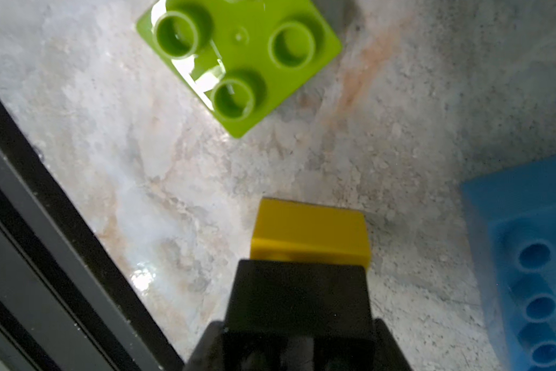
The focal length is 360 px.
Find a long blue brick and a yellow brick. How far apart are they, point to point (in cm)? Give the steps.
Long blue brick: pixel (544, 217), depth ~ 8.7 cm
Yellow brick: pixel (304, 233), depth ~ 9.9 cm
Difference in the image plane ~ 5.7 cm
Depth difference = 9.9 - 8.7 = 1.2 cm
Distance = sqrt(difference in the image plane**2 + depth difference**2) = sqrt(5.7**2 + 1.2**2) = 5.8 cm
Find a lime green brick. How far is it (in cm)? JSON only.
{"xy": [236, 29], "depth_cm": 7.2}
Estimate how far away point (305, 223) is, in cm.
10.2
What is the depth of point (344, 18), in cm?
8.9
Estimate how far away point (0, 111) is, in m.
0.10
